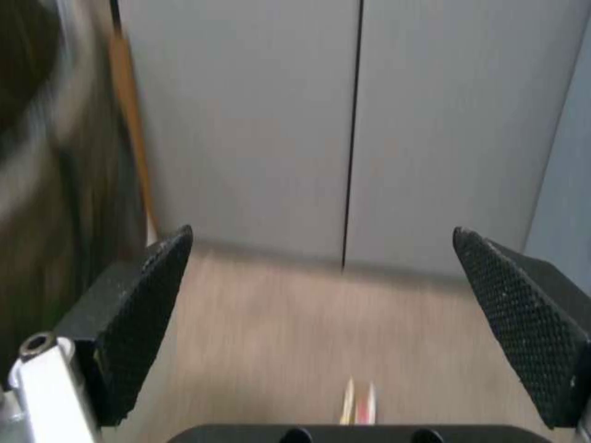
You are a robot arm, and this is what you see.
So how far away from us is pixel (188, 40) in this picture? Answer in cm.
Approximately 67.4 cm.
Between pixel (513, 387) and pixel (521, 223), what's the distance? Answer in cm.
Approximately 28.7 cm.
Pixel (513, 387) or pixel (293, 203): which one is farther away from the camera?
Pixel (293, 203).
